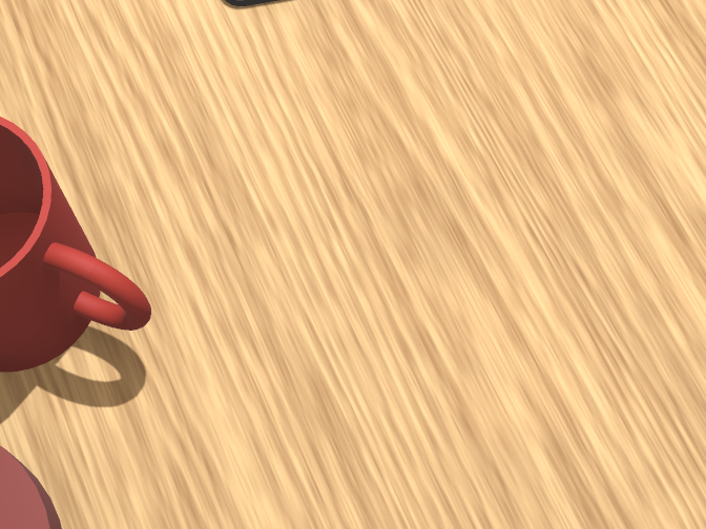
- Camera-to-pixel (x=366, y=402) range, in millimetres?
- around 501 mm
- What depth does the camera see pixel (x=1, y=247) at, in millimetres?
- around 523 mm
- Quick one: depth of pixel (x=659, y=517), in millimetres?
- around 482 mm
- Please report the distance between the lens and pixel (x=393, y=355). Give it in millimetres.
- around 508 mm
